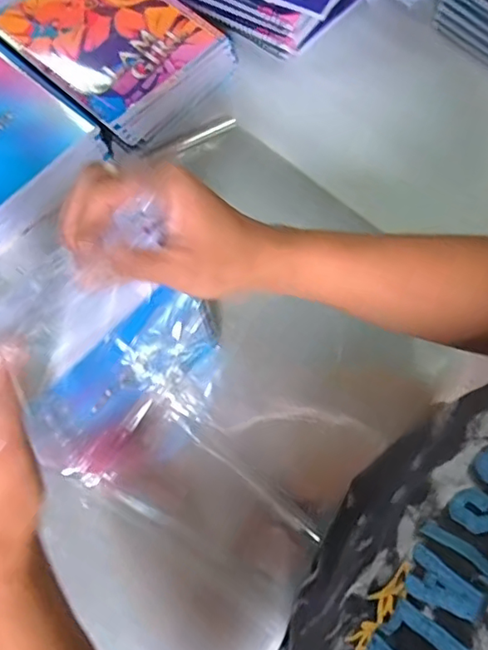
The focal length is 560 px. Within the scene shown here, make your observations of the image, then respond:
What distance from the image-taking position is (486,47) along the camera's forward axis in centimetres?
58.2

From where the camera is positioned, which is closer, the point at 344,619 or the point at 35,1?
the point at 344,619

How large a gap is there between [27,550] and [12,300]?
32.4 cm

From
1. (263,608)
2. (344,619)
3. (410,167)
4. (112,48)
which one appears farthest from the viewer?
(410,167)

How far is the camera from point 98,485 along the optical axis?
483mm

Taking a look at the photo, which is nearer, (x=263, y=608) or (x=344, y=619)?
(x=344, y=619)

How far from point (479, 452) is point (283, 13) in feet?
1.596

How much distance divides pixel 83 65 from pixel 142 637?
49.9cm

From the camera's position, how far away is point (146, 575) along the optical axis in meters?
0.459

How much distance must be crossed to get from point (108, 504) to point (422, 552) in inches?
11.74

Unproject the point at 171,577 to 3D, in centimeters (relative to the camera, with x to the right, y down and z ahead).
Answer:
(-5.5, 19.1, 45.9)

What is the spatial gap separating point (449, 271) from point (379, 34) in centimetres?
43.9

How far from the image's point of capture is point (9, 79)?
1.730 feet

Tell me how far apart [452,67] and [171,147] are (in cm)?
34.0

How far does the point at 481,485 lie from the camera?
0.251 m

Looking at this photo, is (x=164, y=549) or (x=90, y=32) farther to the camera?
(x=90, y=32)

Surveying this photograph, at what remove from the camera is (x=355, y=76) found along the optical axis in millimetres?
606

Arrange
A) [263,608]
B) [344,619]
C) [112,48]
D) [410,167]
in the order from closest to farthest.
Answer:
1. [344,619]
2. [263,608]
3. [112,48]
4. [410,167]

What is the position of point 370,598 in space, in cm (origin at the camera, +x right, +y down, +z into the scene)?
(5.6, 11.8, 26.1)

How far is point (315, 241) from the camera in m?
0.317

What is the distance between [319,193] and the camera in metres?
0.555

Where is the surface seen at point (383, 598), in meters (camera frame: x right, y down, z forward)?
(0.060, 0.115, 0.254)

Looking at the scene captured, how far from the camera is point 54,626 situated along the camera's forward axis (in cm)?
28.2
